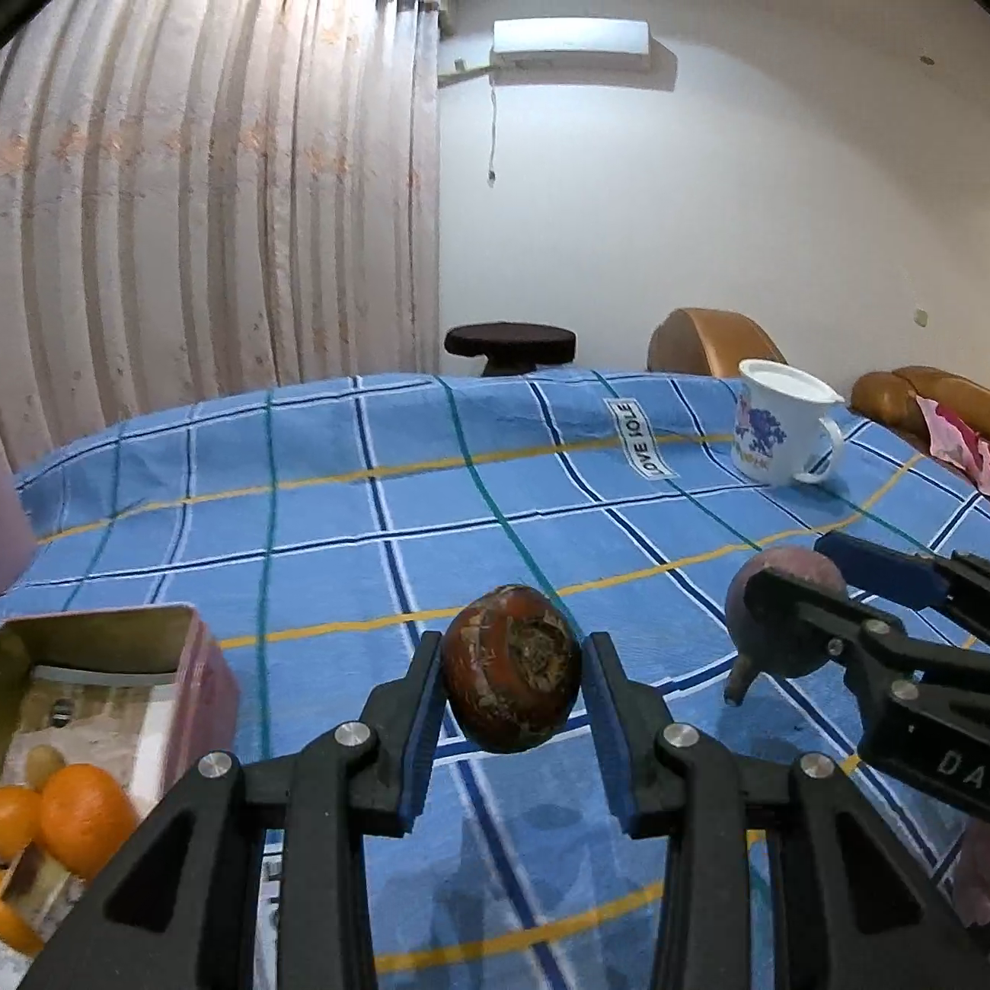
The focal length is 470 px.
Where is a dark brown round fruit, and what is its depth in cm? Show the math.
Location: (512, 661)
Edges: (471, 603), (551, 736)
Span in the image = sqrt((551 - 471)^2 + (736 - 603)^2) = 155 px
Actual span: about 3.7 cm
Distance = focal length * actual span / span in the image = 470 * 3.7 / 155 = 11.2 cm
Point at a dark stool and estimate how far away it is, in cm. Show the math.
Location: (512, 349)
Edges: (445, 349), (575, 349)
Span in the image = 575 - 445 = 130 px
Actual span: about 58.6 cm
Distance = focal length * actual span / span in the image = 470 * 58.6 / 130 = 211.9 cm
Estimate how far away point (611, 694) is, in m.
0.092
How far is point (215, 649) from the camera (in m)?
0.164
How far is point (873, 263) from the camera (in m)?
1.709
